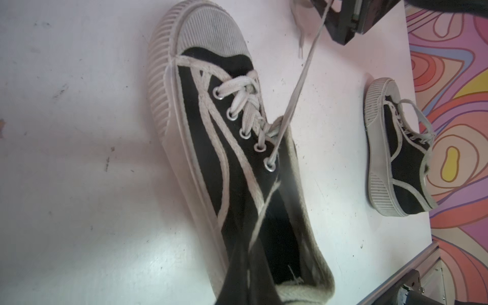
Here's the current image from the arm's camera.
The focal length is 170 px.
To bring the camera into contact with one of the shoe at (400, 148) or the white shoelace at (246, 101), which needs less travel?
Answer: the white shoelace
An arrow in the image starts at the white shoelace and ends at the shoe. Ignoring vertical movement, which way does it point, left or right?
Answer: right
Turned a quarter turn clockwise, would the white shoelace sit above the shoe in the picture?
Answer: yes
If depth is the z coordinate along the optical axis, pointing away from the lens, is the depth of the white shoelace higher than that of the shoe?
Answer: no
